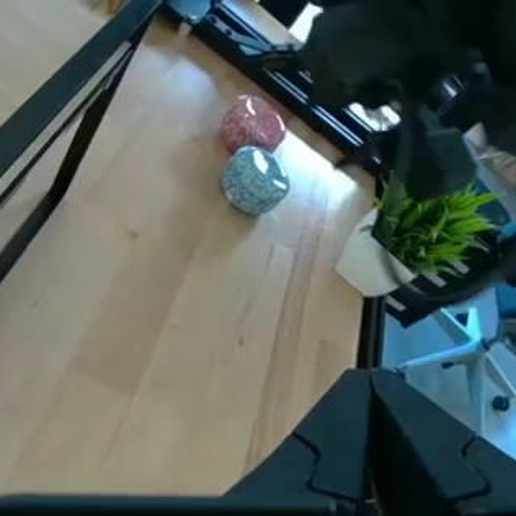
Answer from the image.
If a vertical crop line were drawn between the plant and the blue-grey ball, which side, right or left, should you keep to retain the blue-grey ball?
Left.
Trimming a strip off just one side edge, which side, right or left, would you crop to cut out the blue-grey ball but keep the plant?
Left.
